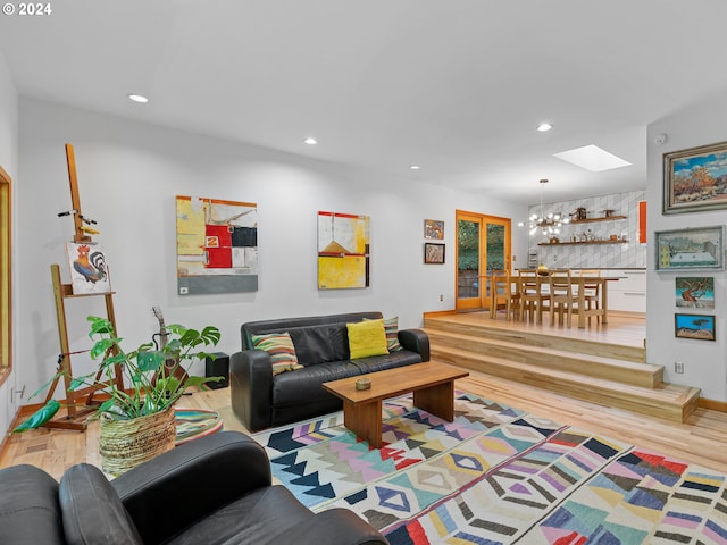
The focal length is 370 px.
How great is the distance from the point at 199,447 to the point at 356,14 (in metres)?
2.44

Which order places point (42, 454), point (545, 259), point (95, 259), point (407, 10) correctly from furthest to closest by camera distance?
1. point (545, 259)
2. point (95, 259)
3. point (42, 454)
4. point (407, 10)

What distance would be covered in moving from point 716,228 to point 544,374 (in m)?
2.10

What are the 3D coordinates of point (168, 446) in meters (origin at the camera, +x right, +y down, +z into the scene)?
(-1.21, 1.08, 2.30)

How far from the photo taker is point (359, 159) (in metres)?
5.18

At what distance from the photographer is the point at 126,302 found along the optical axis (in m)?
3.79

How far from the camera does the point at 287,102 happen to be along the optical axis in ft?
11.1

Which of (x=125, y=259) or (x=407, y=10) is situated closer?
(x=407, y=10)

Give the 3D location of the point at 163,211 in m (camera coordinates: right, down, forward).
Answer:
(-2.15, -0.65, 3.99)

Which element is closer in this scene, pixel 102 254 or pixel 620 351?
pixel 102 254

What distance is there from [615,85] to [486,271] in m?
4.99

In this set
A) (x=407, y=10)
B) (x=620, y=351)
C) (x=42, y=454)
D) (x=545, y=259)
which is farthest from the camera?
(x=545, y=259)

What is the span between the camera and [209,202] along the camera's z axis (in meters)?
4.24

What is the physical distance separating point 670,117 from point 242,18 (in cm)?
401

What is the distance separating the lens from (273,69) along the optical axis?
2.85m

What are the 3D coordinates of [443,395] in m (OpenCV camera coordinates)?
(0.70, 1.07, 3.22)

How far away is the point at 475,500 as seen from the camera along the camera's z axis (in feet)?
6.94

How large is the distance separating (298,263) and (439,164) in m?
2.47

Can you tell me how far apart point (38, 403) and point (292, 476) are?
2.67 metres

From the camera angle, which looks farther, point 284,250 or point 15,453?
point 284,250

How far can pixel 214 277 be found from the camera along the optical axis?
14.0 ft

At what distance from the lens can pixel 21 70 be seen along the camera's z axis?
9.42 feet

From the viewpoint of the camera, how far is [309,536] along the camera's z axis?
959 mm
